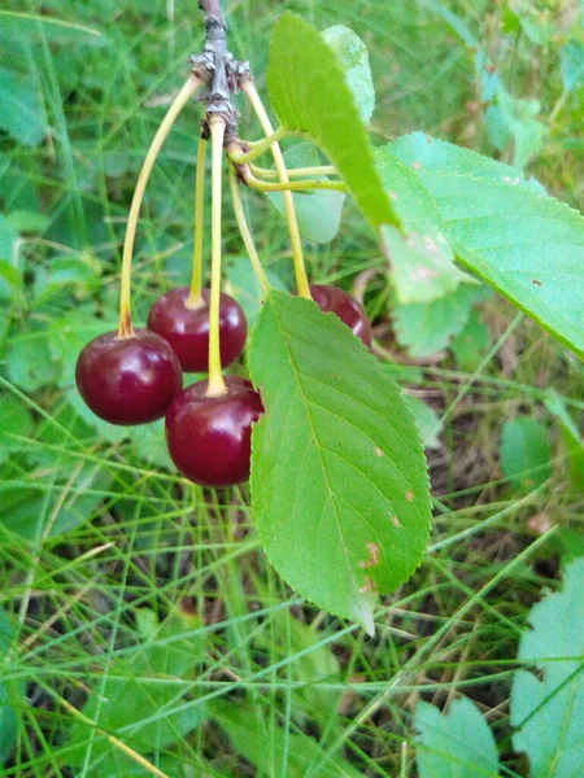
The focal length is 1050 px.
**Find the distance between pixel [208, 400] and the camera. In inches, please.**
6.7 inches.

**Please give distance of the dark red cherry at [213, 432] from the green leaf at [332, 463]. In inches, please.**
0.8 inches.

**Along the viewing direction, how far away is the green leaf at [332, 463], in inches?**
6.7 inches.

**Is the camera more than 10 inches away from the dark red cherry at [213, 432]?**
No.

